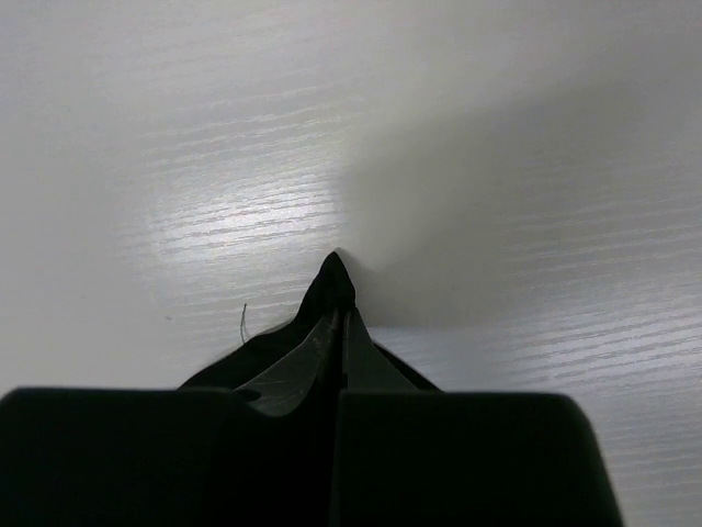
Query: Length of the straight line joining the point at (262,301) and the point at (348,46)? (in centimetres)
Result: Approx. 8.7 cm
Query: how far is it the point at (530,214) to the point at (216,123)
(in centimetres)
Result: Approx. 10.3 cm
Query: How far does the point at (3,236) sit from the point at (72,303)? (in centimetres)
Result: Approx. 3.3 cm
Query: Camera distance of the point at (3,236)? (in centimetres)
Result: Approx. 15.4 cm
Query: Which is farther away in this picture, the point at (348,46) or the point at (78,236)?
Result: The point at (78,236)
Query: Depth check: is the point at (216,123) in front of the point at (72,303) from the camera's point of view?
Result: Yep
